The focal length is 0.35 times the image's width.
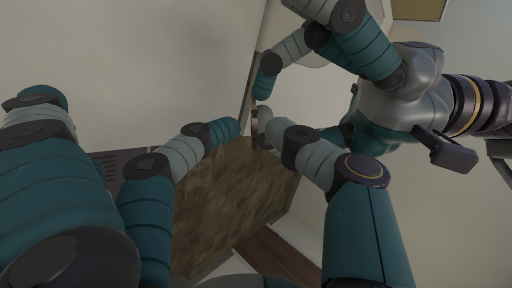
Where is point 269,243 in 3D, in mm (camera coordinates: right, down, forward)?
(207, 1528, 2968)

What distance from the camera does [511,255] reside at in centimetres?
210.3

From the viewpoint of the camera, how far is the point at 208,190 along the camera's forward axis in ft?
5.794

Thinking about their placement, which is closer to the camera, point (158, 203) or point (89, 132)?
point (158, 203)

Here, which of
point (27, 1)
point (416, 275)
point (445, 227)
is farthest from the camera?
point (416, 275)

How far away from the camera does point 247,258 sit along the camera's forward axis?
2.627 meters

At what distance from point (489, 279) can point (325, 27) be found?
3.714 meters

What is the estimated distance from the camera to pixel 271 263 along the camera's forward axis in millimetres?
2653

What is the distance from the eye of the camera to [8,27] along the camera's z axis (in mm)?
204

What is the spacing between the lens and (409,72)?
181mm

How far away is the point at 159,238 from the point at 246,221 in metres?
2.785

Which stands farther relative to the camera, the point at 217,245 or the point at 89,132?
the point at 217,245

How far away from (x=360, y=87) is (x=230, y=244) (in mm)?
2766

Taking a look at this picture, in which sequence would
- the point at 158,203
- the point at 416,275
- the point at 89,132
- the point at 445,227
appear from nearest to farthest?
the point at 158,203, the point at 89,132, the point at 445,227, the point at 416,275

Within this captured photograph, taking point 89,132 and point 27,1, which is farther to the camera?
point 89,132

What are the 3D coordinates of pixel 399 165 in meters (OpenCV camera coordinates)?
(1.952, 0.293, 2.629)

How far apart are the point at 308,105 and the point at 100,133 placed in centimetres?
75.6

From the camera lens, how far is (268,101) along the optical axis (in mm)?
619

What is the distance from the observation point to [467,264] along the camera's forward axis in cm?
232.1

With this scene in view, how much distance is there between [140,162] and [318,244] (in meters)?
3.677

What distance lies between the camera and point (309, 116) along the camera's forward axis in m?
0.928

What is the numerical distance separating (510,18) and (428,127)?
3209 millimetres

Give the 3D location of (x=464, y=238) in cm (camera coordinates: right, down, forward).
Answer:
(249.7, 113.2, 231.4)
